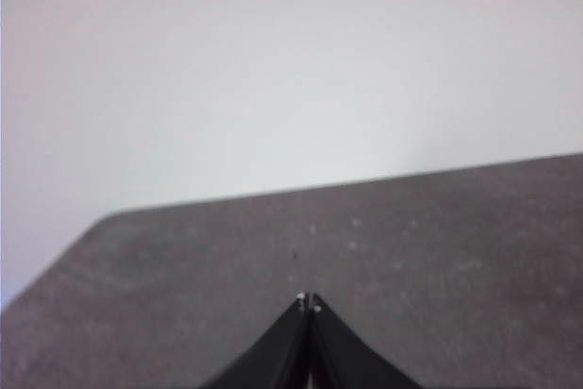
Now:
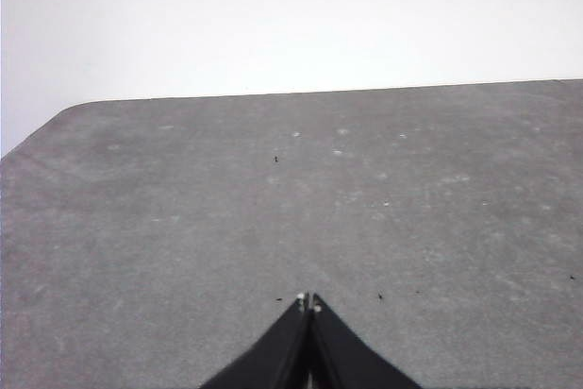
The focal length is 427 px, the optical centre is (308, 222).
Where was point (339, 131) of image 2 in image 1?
[353, 223]
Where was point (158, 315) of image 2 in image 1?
out of view
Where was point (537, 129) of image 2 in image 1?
[543, 208]
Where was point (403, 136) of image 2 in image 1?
[415, 224]
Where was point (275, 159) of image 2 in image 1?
[294, 255]
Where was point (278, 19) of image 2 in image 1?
[290, 125]
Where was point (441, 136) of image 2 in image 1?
[450, 221]
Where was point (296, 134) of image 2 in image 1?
[312, 229]
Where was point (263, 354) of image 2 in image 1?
on the gripper
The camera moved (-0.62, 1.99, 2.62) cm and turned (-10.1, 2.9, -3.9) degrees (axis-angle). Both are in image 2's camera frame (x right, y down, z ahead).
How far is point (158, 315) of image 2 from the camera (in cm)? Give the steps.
Match in image 1: out of view, so can't triangulate
Depth by eye ≈ 29.9 cm
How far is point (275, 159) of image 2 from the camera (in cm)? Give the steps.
Match in image 1: (294, 255)
Lens distortion: small
With the camera's turn undone = (294, 255) rotated by (10.1, -2.9, 3.9) degrees = (273, 178)
Shift in y = 178 - 159 = 19 px
Pixels from centre = 178 - 222 = -44 px
Depth = (focal length · move down - pixels from centre · move ahead) / shift = (427 · 1.99 - (-44) · 2.62) / 19 = (849.73 - (-115.28)) / 19 = 965.01 / 19 = 50.8 cm
